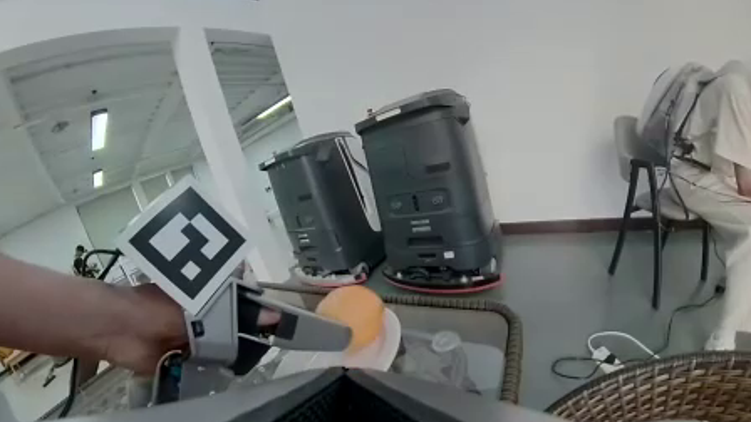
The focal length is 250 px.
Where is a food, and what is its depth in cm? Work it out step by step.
Position in the image: (357, 308)
Endpoints: (336, 290), (376, 339)
Size in the image = √((376 − 336)² + (339 − 290)²) = 63 px
Physical size ≈ 6.1 cm
Depth = focal length × physical size ÷ size in the image = 250 × 6.1 ÷ 63 = 24.2 cm
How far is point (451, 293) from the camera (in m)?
1.33
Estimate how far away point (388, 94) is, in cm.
175.7
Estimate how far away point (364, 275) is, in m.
1.78
